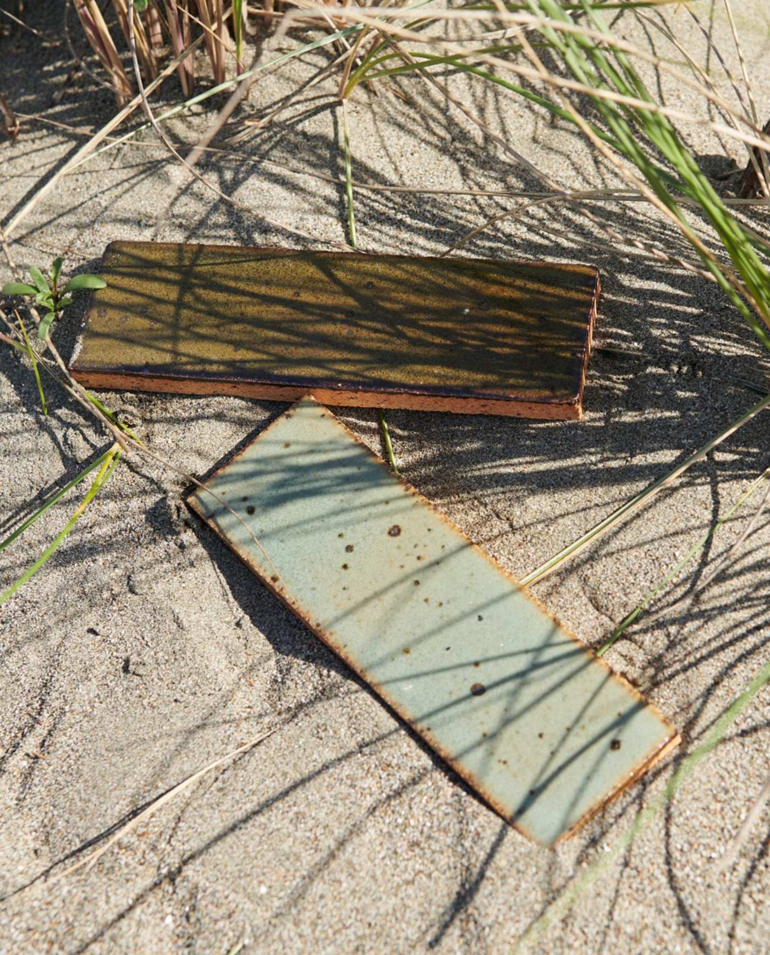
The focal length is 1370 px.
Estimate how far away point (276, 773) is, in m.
0.527
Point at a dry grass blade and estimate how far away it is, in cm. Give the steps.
Location: (155, 808)
Endpoints: (27, 890), (275, 730)
Size in pixels = √((275 - 27)² + (890 - 730)²) = 295 px
Real size ≈ 11.2 cm
Depth = focal length · real size / size in pixels = 1370 · 11.2 / 295 = 52.0 cm
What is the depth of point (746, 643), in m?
0.535
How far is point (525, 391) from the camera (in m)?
0.564
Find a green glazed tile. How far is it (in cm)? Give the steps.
Location: (434, 624)
Endpoints: (243, 451), (617, 792)
Size in pixels = √((617 - 243)² + (792 - 451)²) = 506 px
Real size ≈ 19.7 cm
Depth = focal length · real size / size in pixels = 1370 · 19.7 / 506 = 53.3 cm
